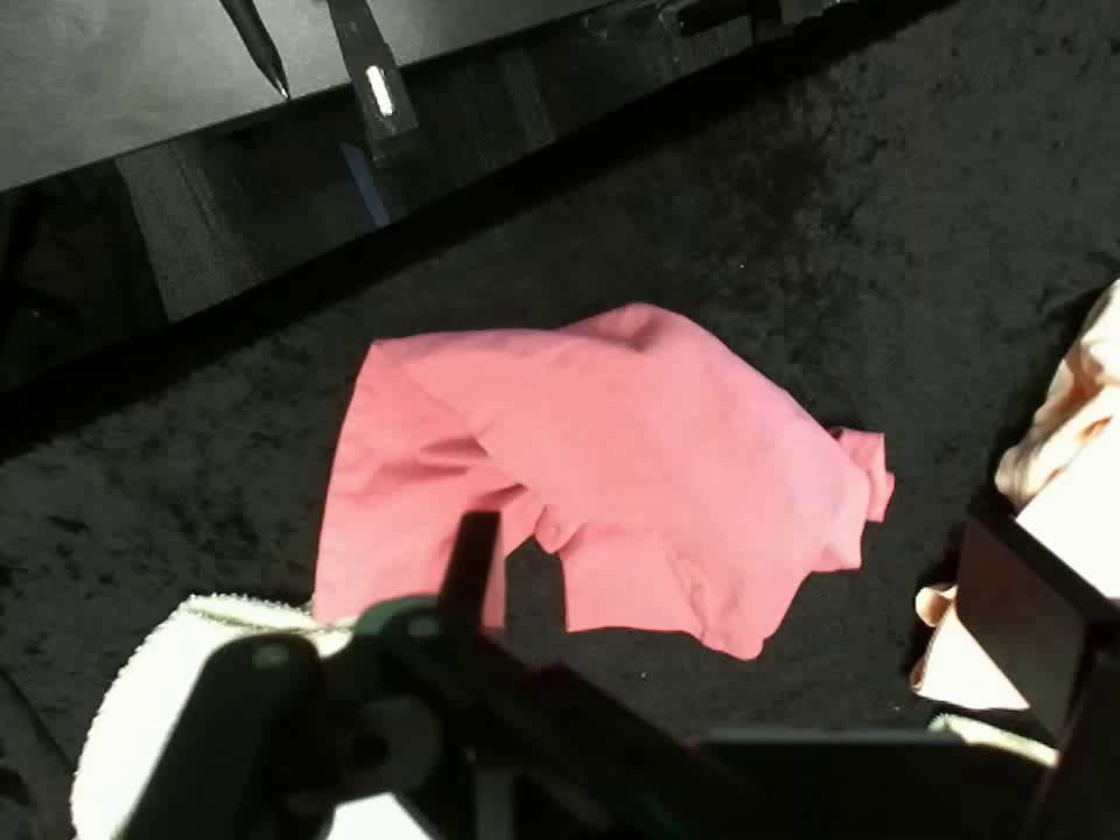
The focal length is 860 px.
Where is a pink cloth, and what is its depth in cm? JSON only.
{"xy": [664, 466], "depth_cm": 39.0}
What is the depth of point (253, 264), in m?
1.166
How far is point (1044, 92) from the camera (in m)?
0.431
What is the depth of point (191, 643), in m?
0.407
